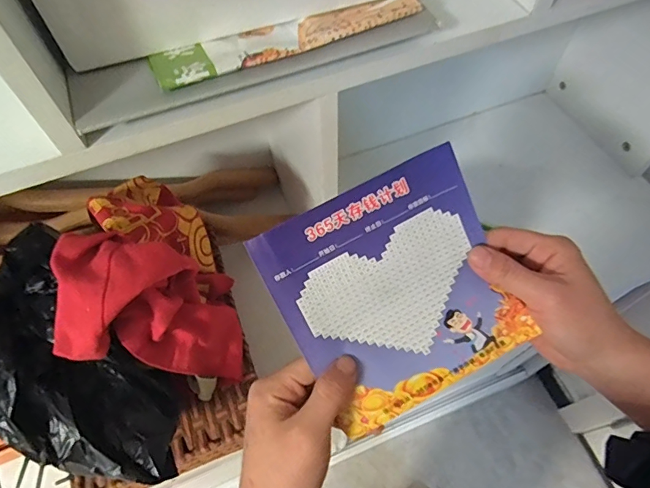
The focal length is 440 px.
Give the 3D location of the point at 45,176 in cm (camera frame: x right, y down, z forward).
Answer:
(-18.7, -4.5, 29.0)

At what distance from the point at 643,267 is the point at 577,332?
1.829ft

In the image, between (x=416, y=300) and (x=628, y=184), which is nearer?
(x=416, y=300)

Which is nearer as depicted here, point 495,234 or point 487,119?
point 495,234

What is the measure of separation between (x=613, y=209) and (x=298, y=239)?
0.658m

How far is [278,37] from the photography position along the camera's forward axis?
0.304 metres

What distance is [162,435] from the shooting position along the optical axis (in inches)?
14.84

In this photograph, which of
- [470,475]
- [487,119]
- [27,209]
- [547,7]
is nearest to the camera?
[547,7]

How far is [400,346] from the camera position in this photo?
0.968ft

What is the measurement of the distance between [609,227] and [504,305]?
21.59 inches

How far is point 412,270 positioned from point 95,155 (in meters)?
0.227

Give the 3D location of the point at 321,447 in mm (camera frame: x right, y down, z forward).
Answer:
(-2, 119, 257)

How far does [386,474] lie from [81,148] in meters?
1.222

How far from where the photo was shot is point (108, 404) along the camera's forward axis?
37.4 cm

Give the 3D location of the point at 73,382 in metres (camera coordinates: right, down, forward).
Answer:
(-0.211, 0.116, 0.364)

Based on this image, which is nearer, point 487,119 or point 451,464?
point 487,119

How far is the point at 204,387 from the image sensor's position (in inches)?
17.21

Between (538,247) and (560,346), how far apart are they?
6.5cm

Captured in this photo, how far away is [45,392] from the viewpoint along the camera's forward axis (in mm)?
352

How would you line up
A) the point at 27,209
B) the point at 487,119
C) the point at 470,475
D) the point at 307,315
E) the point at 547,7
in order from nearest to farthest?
the point at 307,315, the point at 547,7, the point at 27,209, the point at 487,119, the point at 470,475

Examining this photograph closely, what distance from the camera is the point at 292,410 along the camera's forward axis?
27.5cm

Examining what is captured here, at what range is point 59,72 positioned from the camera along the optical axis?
27.9 centimetres

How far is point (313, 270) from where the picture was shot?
28.1cm
